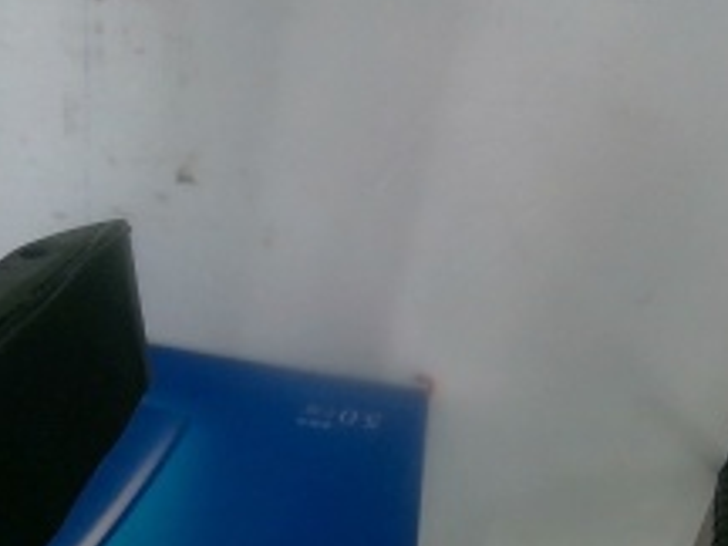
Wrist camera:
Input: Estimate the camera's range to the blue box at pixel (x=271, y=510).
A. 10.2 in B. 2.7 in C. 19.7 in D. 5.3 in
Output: A. 10.2 in
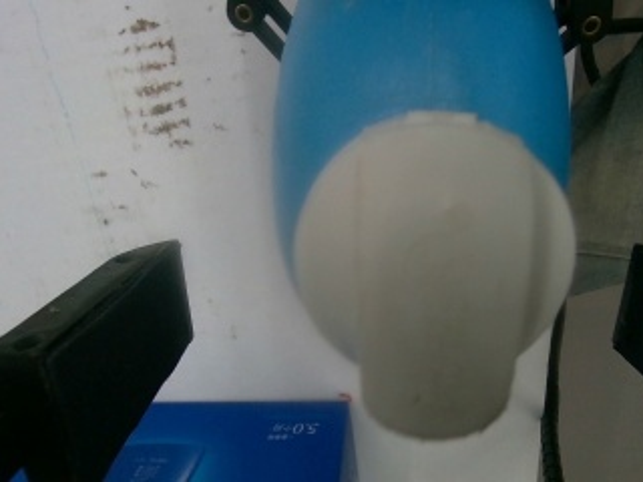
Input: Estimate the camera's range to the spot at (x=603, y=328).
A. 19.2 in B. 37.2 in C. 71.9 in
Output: B. 37.2 in
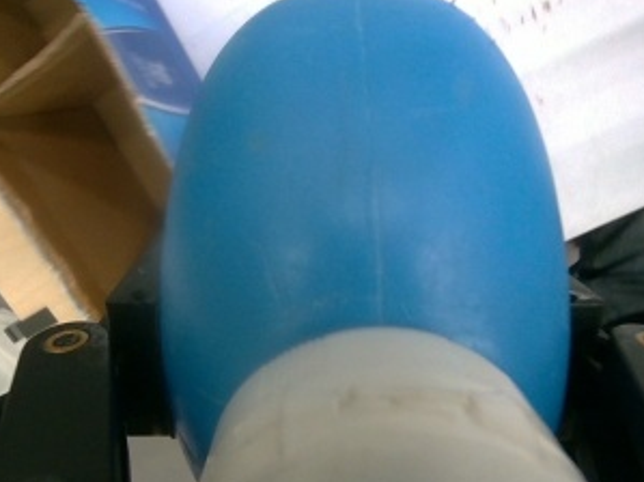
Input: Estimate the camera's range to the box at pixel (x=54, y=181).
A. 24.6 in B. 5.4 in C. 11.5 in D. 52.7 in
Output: C. 11.5 in
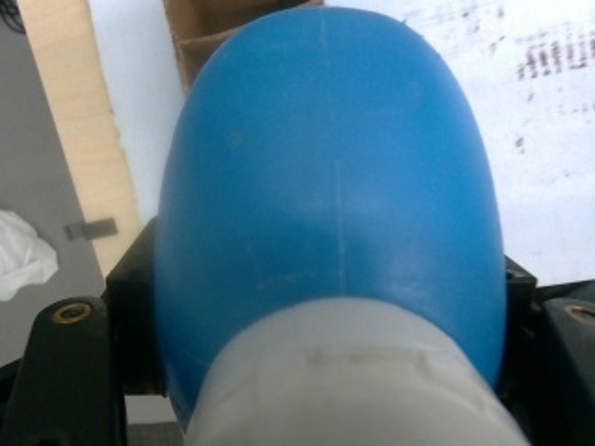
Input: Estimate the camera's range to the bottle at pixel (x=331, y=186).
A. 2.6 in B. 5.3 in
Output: A. 2.6 in
